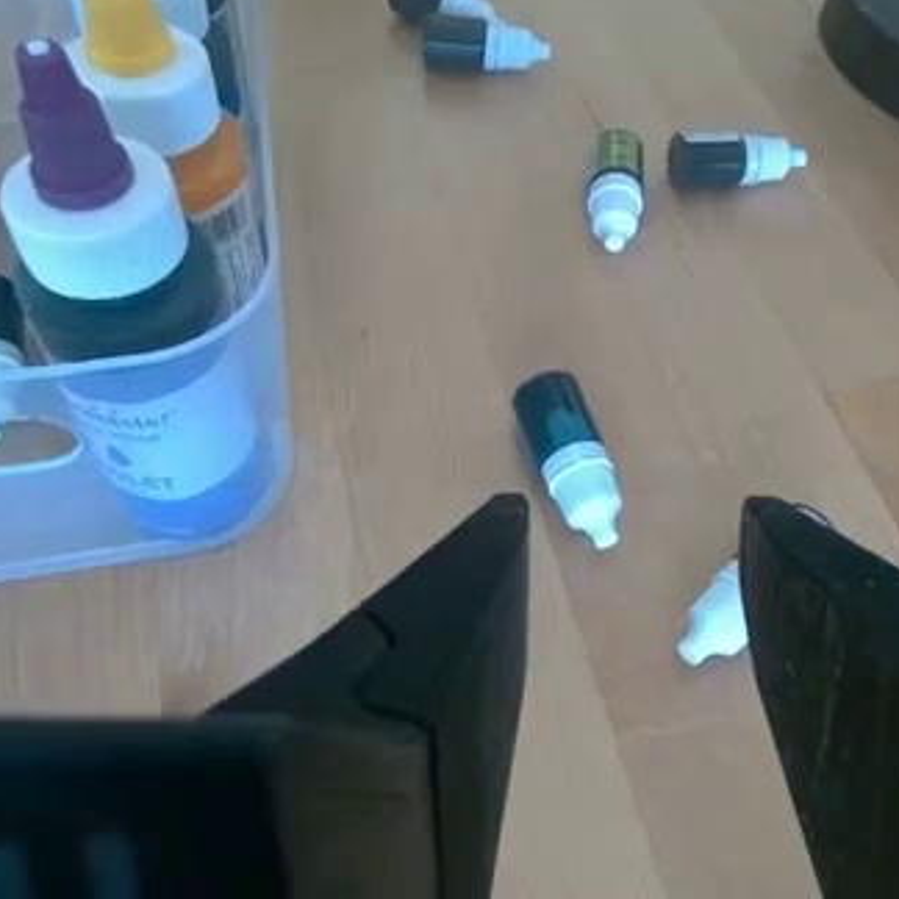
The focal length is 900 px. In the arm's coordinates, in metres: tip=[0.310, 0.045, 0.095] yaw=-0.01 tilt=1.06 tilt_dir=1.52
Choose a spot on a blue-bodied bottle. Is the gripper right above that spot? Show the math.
Blue-bodied bottle: at (561, 437)
Going straight down, the gripper lands at: (572, 810)
Gap right in the picture ~ -0.004 m
Gap up in the picture ~ 0.085 m
Picture right, in the arm's axes = (cos(yaw), sin(yaw)) = (cos(-0.01), sin(-0.01)) = (1.000, -0.010)
Picture up, in the arm's axes = (-sin(yaw), cos(yaw)) = (0.010, 1.000)
Move = gap right * picture right + gap up * picture up = -0.004 * (1.000, -0.010) + 0.085 * (0.010, 1.000) = (-0.003, 0.085) m
Target = tip + move = (0.310, 0.045) + (-0.003, 0.085) = (0.307, 0.130) m
Distance to move = sqrt((-0.003)**2 + 0.085**2) = 0.085 m
Lined up (within 0.02 m)? 0.085 >= 0.02, so no
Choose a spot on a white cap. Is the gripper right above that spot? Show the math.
White cap: at (714, 614)
Going straight down, the gripper lands at: (572, 810)
Gap right in the picture ~ 0.033 m
Gap up in the picture ~ 0.040 m
Picture right, in the arm's axes = (cos(yaw), sin(yaw)) = (cos(-0.01), sin(-0.01)) = (1.000, -0.010)
Picture up, in the arm's axes = (-sin(yaw), cos(yaw)) = (0.010, 1.000)
Move = gap right * picture right + gap up * picture up = 0.033 * (1.000, -0.010) + 0.040 * (0.010, 1.000) = (0.033, 0.040) m
Target = tip + move = (0.310, 0.045) + (0.033, 0.040) = (0.343, 0.085) m
Distance to move = sqrt(0.033**2 + 0.040**2) = 0.052 m
Lined up (within 0.02 m)? 0.052 >= 0.02, so no
